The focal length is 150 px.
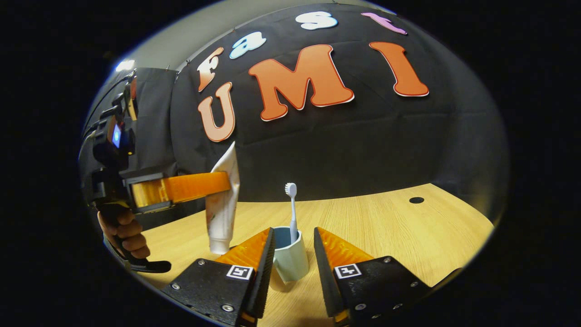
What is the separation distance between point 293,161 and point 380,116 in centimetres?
36.6

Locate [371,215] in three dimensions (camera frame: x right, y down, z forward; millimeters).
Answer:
(222, 151, 335)

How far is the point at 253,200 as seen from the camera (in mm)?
678

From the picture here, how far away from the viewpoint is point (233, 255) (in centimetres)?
8.8

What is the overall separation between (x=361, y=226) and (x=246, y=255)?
0.302 meters

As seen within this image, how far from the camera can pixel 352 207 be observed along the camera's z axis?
0.428 m

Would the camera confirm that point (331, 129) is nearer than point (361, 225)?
No

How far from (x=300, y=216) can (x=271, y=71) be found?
23.45 inches

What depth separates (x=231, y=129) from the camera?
0.573 meters

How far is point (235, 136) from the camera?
1.907 feet

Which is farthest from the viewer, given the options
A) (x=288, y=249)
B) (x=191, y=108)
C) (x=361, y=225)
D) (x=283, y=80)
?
(x=191, y=108)

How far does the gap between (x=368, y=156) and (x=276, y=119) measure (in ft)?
1.183

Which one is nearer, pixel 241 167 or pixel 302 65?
pixel 302 65

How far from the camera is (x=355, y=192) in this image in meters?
0.509

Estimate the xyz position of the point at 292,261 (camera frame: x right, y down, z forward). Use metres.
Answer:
(0.002, 0.158, 0.171)

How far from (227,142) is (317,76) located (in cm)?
48.3

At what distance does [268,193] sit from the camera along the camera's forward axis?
25.03 inches

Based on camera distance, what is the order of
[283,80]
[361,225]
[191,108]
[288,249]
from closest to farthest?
1. [288,249]
2. [361,225]
3. [283,80]
4. [191,108]

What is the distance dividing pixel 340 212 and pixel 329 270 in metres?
0.379

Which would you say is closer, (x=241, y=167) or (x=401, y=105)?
(x=401, y=105)

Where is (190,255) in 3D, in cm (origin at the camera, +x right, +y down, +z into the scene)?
(-28.4, 28.2, 25.6)

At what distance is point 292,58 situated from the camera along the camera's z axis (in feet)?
1.260

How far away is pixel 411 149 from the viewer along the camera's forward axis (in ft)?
1.247
